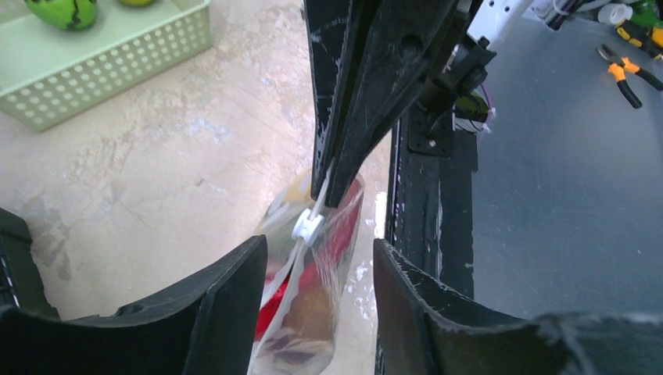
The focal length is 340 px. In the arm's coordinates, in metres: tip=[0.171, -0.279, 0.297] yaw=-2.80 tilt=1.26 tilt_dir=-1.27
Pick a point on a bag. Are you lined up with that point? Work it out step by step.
Bag: at (307, 269)
Spot straight below the gripper: (317, 249)
Offset right in the picture ≈ -0.004 m
Offset up in the picture ≈ -0.008 m
Picture right, in the arm's axes = (cos(yaw), sin(yaw)) = (cos(-2.80), sin(-2.80)) = (-0.942, -0.335)
Picture up, in the arm's axes = (-sin(yaw), cos(yaw)) = (0.335, -0.942)
Move = offset right · picture right + offset up · picture up = -0.004 · (-0.942, -0.335) + (-0.008) · (0.335, -0.942) = (0.001, 0.009) m
Goal = tip + move = (0.171, -0.279) + (0.001, 0.009) = (0.172, -0.270) m
Length of the move = √(0.001² + 0.009²) = 0.009 m
Lined up (within 0.02 m)? 0.009 < 0.02, so yes
